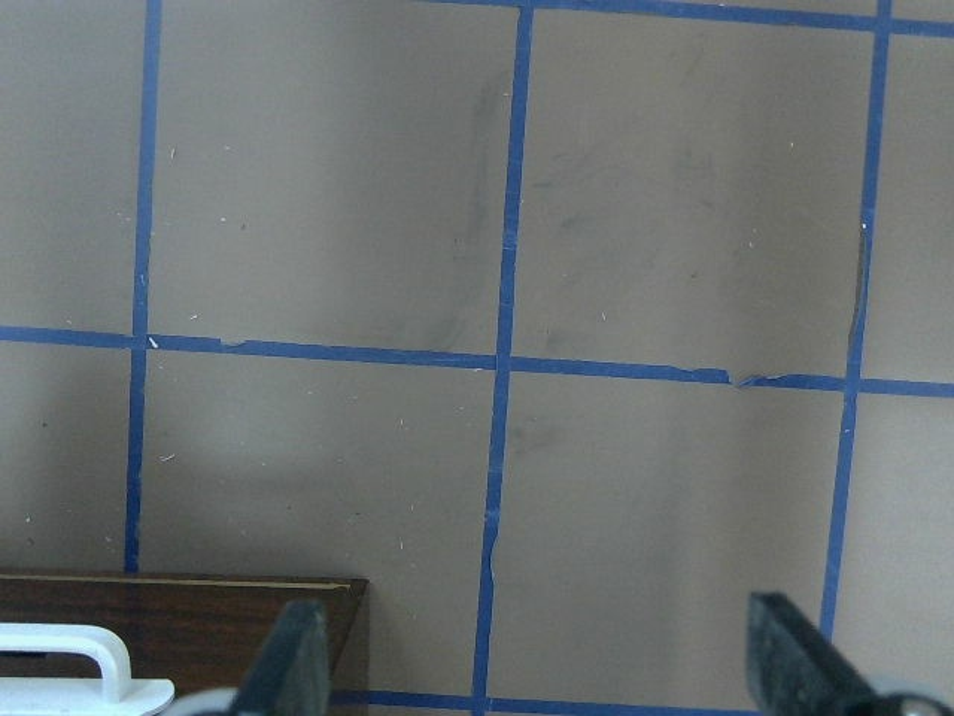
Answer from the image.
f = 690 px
In the wrist camera view, aligning the jaws with the white bar handle takes a move of nineteen centimetres to the left and eight centimetres down.
Moving straight along its axis, the tool tip reaches the level of the white bar handle after fourteen centimetres.
